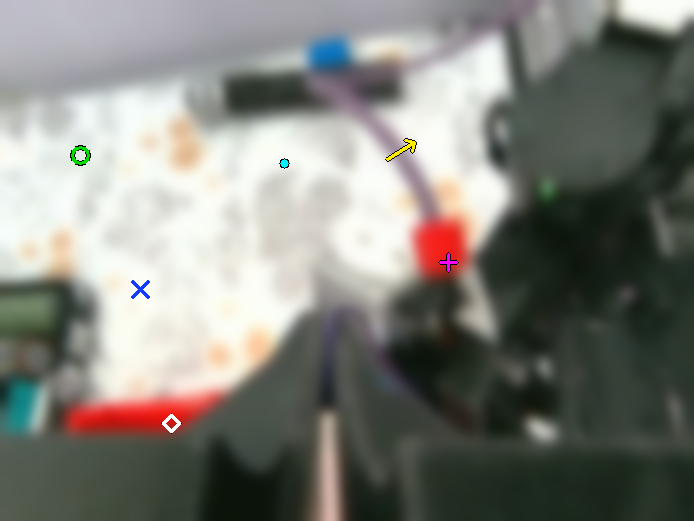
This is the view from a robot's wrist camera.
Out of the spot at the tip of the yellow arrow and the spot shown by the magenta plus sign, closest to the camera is the spot shown by the magenta plus sign.
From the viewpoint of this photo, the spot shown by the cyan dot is 25.1 inches away.
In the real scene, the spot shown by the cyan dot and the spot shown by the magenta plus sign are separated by 17.0 inches, point to point.
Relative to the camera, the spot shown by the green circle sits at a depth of 27.7 inches.
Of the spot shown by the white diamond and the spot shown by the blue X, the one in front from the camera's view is the spot shown by the white diamond.
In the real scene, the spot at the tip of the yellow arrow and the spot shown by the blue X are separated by 12.0 inches, point to point.
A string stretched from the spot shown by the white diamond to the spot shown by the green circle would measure 14.9 inches.
